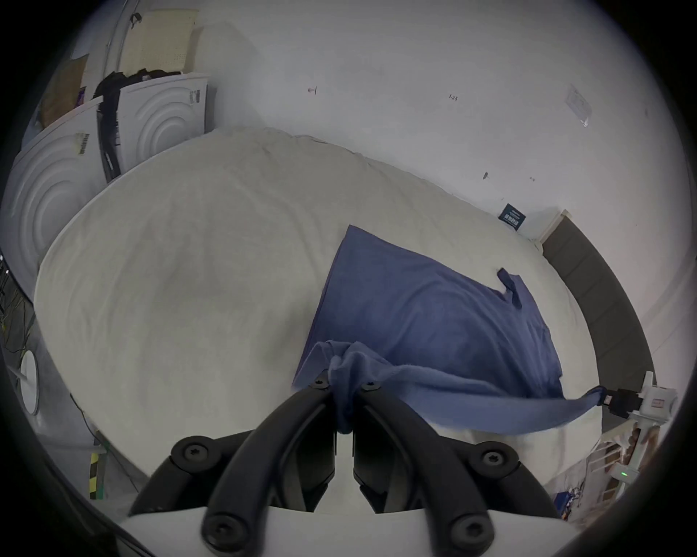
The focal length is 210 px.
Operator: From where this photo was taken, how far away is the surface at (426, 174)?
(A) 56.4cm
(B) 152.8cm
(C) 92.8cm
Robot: (C) 92.8cm
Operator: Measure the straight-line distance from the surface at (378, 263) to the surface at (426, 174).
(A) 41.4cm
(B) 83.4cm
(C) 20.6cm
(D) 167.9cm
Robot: (B) 83.4cm
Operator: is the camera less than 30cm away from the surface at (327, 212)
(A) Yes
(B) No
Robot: (B) No
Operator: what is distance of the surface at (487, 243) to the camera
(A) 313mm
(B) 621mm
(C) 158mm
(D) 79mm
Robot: (B) 621mm
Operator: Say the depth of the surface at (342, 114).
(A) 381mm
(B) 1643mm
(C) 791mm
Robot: (C) 791mm
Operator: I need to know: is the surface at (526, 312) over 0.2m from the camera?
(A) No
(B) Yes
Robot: (B) Yes
